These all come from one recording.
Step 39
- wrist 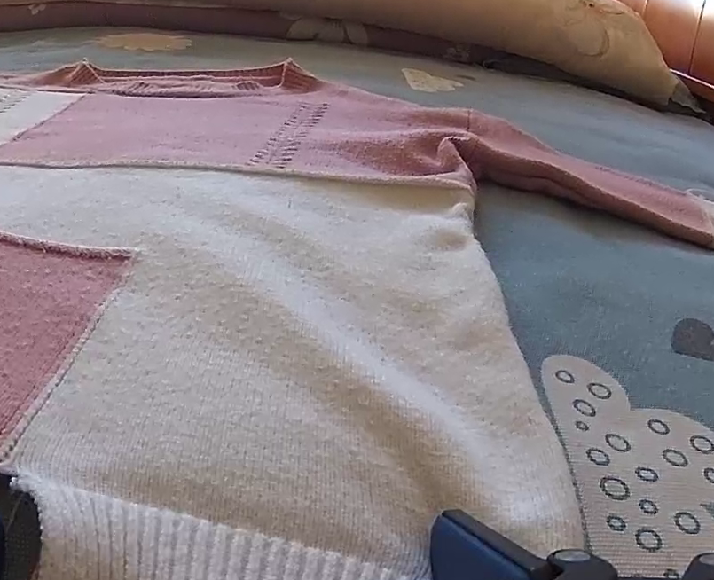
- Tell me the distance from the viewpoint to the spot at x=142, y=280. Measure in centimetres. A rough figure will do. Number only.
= 23
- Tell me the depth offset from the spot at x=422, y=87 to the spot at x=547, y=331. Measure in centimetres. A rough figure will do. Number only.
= -42
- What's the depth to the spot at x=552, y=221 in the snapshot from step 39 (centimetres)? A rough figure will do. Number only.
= 35
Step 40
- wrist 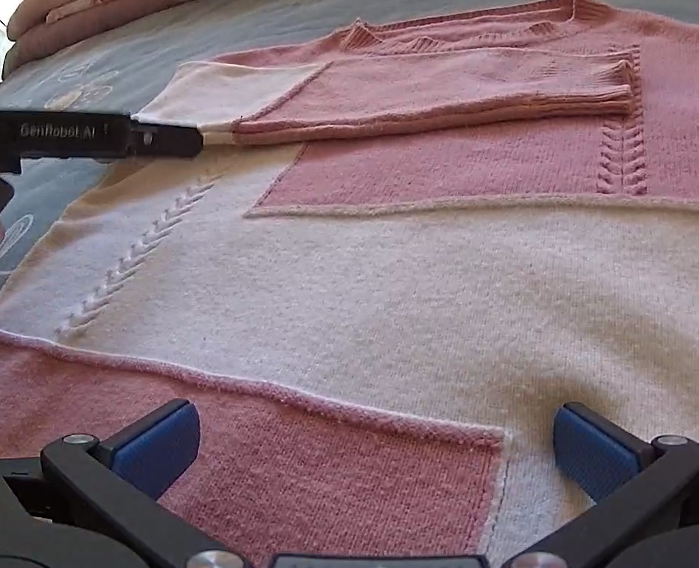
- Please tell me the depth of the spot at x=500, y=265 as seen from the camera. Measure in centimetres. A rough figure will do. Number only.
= 19
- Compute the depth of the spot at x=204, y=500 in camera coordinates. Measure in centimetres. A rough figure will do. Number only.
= 15
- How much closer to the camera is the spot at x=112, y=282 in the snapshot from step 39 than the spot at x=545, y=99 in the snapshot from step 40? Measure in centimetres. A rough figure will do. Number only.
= 4
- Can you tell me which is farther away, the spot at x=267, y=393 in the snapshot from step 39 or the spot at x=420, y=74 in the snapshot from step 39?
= spot at x=420, y=74 in the snapshot from step 39
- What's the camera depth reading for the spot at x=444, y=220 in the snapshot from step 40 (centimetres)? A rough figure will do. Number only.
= 22
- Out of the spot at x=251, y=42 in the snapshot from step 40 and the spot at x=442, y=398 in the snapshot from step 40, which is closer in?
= spot at x=442, y=398 in the snapshot from step 40
